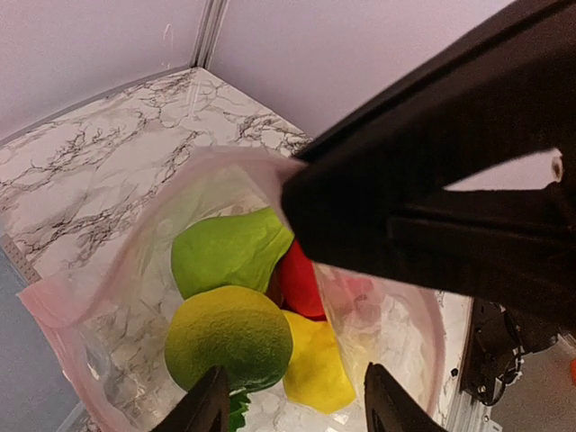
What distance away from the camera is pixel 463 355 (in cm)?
37.1

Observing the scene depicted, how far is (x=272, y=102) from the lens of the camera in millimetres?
604

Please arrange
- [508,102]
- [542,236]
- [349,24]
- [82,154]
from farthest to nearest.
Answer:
[349,24]
[82,154]
[542,236]
[508,102]

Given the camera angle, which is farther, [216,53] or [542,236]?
[216,53]

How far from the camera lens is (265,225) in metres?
0.178

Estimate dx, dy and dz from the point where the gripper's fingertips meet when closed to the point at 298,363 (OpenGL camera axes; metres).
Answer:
(0.002, -0.041, -0.097)

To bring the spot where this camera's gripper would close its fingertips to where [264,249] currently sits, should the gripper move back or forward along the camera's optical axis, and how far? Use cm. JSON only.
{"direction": "forward", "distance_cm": 8.2}

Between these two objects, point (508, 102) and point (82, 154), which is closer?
point (508, 102)

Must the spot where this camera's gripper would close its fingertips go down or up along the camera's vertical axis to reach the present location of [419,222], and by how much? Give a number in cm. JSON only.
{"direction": "up", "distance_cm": 5.3}

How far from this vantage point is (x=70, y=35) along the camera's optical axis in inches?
12.43

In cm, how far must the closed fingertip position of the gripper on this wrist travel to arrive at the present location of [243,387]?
4.5

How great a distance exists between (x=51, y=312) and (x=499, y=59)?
0.338 meters

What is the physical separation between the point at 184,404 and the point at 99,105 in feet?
1.671

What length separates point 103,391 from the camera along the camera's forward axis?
203 millimetres

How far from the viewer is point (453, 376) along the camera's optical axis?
0.342 metres

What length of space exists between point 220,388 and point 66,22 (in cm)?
51.0

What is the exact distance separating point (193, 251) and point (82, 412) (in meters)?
0.193

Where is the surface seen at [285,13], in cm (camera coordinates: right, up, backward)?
(-1.4, 39.4, -48.1)

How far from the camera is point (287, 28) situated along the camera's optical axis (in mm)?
498

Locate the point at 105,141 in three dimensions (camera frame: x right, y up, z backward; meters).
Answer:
(-0.269, 0.116, -0.370)

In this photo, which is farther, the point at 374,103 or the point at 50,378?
the point at 50,378

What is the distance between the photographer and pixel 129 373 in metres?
0.222

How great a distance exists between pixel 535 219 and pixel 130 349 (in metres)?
0.297

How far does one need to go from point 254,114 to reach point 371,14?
0.279 meters

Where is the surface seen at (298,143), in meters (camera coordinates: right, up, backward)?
(0.009, 0.141, -0.532)

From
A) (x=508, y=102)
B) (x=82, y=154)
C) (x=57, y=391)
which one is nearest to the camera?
(x=508, y=102)

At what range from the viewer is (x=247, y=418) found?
9.34 inches
